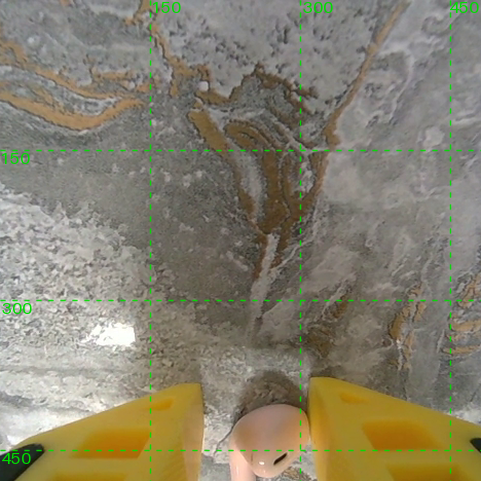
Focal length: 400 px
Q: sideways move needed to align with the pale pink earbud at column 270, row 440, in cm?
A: 0.3 cm to the right
